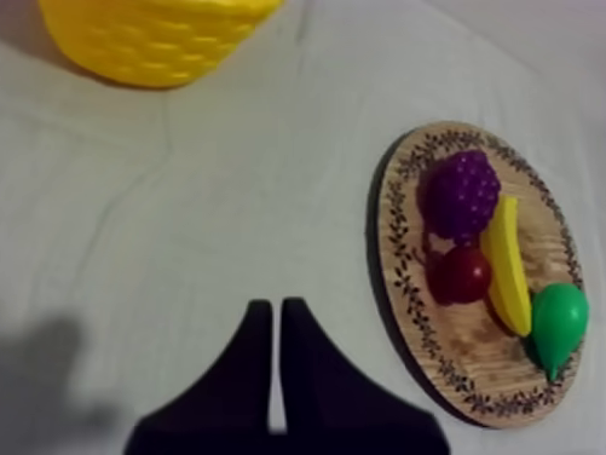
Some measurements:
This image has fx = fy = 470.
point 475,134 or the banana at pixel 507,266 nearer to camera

The banana at pixel 507,266.

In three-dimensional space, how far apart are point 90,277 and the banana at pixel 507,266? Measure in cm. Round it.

36 cm.

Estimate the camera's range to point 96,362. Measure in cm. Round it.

26 cm.

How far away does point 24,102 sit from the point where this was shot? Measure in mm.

296 mm.

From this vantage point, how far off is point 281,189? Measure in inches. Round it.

15 in.

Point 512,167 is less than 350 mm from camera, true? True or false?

False.

